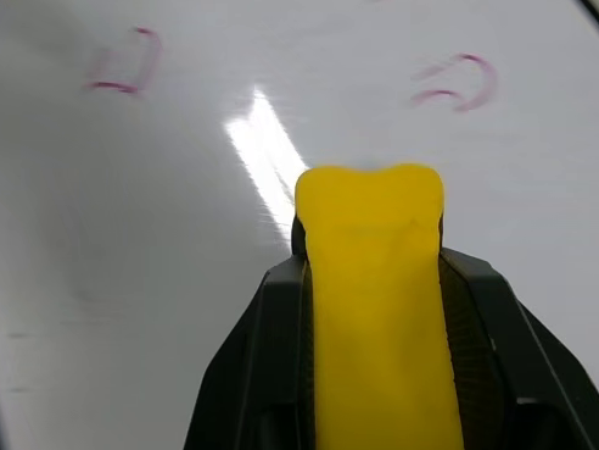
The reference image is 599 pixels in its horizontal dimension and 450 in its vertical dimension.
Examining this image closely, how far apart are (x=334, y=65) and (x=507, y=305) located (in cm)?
11.3

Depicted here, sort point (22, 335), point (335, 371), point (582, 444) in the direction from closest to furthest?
point (582, 444)
point (335, 371)
point (22, 335)

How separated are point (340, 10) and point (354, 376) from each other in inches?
5.28

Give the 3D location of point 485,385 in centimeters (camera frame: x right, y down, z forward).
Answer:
(2.6, 2.3, 6.6)

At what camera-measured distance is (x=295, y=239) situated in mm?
107

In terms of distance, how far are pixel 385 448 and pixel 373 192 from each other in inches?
1.98

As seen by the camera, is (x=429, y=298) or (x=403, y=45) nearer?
(x=429, y=298)

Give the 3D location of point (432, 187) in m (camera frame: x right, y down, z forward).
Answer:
(0.029, -0.008, 0.104)

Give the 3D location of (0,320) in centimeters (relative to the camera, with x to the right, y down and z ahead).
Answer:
(-8.0, 2.6, 13.2)

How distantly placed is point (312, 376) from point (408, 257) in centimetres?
3.1

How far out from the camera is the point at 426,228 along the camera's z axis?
9.7 centimetres

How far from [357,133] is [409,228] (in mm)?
63

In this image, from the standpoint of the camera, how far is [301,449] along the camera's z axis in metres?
0.063

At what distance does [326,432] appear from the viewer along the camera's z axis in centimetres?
7.6

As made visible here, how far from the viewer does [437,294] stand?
0.292 ft

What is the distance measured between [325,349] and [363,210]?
3.1 cm

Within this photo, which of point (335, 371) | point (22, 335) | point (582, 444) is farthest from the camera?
point (22, 335)

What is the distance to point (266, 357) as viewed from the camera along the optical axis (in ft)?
0.217

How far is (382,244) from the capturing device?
0.095m

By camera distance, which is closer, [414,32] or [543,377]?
[543,377]

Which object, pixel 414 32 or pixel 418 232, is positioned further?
pixel 414 32

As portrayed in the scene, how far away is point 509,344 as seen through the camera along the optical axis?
0.065 metres

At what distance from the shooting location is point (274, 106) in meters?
0.156
